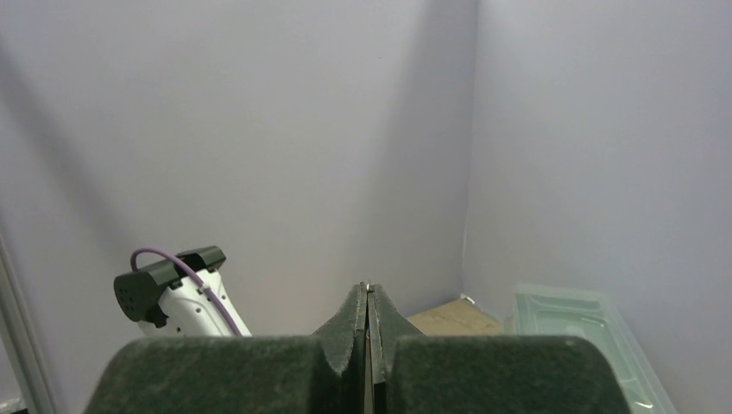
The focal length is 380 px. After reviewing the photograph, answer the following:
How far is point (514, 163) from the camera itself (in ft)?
3.081

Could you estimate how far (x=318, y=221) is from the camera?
902 millimetres

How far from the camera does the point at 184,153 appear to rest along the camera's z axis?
2.387ft

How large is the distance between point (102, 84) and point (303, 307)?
0.624 meters

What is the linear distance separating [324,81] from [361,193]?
0.280m

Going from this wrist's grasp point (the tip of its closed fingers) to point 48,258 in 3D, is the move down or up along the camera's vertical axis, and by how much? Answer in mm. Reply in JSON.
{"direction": "down", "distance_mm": 49}

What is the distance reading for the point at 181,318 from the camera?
425 millimetres

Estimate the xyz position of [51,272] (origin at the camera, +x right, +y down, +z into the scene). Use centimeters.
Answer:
(-58.2, 11.0, 67.0)

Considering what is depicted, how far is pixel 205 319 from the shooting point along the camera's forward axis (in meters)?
0.420

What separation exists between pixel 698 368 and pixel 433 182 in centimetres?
66.6

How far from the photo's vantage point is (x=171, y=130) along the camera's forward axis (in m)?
0.708

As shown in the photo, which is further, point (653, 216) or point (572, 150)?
point (572, 150)

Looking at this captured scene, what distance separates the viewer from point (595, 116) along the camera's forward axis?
74.0 cm

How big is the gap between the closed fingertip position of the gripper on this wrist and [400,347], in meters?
0.115

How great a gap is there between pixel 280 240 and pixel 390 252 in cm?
31.4

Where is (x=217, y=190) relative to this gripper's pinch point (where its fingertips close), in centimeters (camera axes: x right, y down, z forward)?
(-31.8, -8.0, 62.7)

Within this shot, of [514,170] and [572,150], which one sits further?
[514,170]

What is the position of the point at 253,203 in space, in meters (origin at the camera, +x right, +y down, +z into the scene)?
(-0.260, -0.016, 0.816)

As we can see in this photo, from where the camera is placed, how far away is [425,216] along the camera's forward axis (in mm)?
1061

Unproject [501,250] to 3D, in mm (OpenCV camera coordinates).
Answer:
(354, 108, 1023)

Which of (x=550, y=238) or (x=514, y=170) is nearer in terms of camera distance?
(x=550, y=238)

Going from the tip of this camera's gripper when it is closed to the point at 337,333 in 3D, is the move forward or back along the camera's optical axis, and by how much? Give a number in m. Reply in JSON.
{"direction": "back", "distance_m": 0.057}

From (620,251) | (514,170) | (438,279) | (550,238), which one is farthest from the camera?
(438,279)

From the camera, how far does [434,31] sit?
0.923 m

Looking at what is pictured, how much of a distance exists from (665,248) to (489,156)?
454 mm

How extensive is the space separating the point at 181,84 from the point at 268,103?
16.3cm

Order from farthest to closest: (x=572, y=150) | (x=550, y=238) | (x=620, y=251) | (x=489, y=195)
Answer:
(x=489, y=195)
(x=550, y=238)
(x=572, y=150)
(x=620, y=251)
